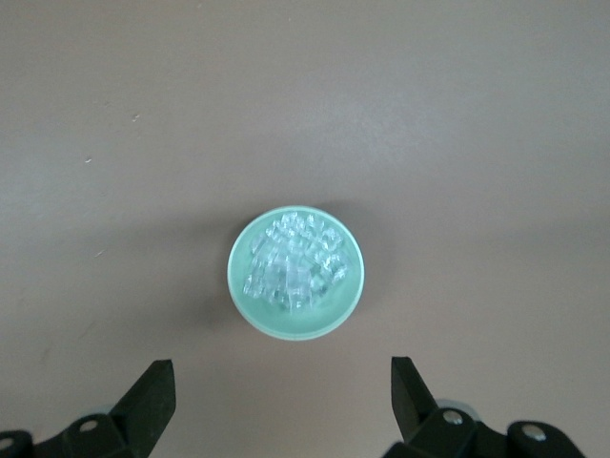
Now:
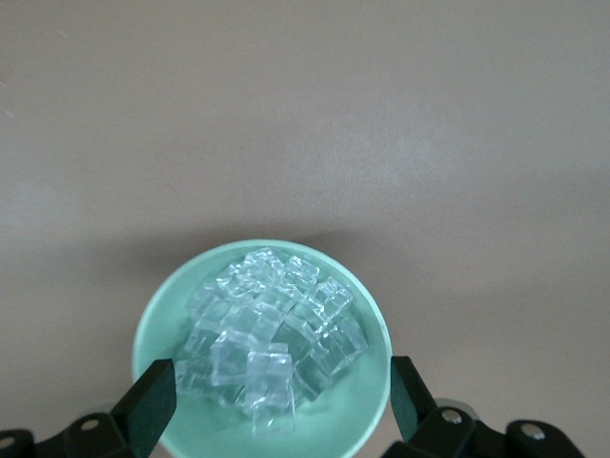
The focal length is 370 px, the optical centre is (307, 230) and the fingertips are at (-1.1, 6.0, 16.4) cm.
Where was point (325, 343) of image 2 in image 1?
[328, 265]
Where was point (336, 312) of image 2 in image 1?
[334, 247]
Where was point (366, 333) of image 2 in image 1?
[350, 258]
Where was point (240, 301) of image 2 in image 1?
[280, 242]
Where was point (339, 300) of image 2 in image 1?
[336, 240]
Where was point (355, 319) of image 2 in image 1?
[345, 250]
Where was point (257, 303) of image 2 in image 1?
[290, 243]
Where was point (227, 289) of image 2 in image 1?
[272, 236]
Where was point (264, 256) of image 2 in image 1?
[293, 216]
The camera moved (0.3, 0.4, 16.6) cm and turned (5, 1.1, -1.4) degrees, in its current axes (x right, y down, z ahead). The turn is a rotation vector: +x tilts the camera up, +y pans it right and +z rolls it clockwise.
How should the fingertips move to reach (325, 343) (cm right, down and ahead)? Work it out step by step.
In image 1: (328, 265)
Lens distortion: small
Without the rotation = (328, 265) rotated by (-5, -1.1, 1.4) degrees = (320, 298)
Shift in y = 298 − 343 = -45 px
Pixels from centre = 298 − 230 = 68 px
Depth = (focal length × move down − pixels from centre × move ahead) ÷ shift = (370 × 0.4 − 68 × 16.6) ÷ (-45) = (148 − 1128.8) ÷ (-45) = -980.8 ÷ (-45) = 21.8 cm
Right of the camera = (x − centre x) × depth ÷ focal length = (325 − 307) × 21.8 ÷ 370 = 1.1 cm
Down from the camera = (y − centre y) × depth ÷ focal length = (343 − 230) × 21.8 ÷ 370 = 6.7 cm
From the fingertips = (right, down, depth) − fingertips = (1.1, 6.7, 21.8) − (-1.1, 6.0, 16.4) = (2.2, 0.7, 5.4) cm
Between the fingers? no
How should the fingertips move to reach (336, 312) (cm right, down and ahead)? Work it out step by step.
In image 1: (334, 247)
Lens distortion: small
Without the rotation = (334, 247) rotated by (-5, -1.1, 1.4) degrees = (326, 280)
Shift in y = 280 − 312 = -32 px
Pixels from centre = 280 − 230 = 50 px
Depth = (focal length × move down − pixels from centre × move ahead) ÷ shift = (370 × 0.4 − 50 × 16.6) ÷ (-32) = (148 − 830) ÷ (-32) = -682 ÷ (-32) = 21.3 cm
Right of the camera = (x − centre x) × depth ÷ focal length = (336 − 307) × 21.3 ÷ 370 = 1.7 cm
Down from the camera = (y − centre y) × depth ÷ focal length = (312 − 230) × 21.3 ÷ 370 = 4.7 cm
From the fingertips = (right, down, depth) − fingertips = (1.7, 4.7, 21.3) − (-1.1, 6.0, 16.4) = (2.8, -1.3, 4.9) cm
Between the fingers? no
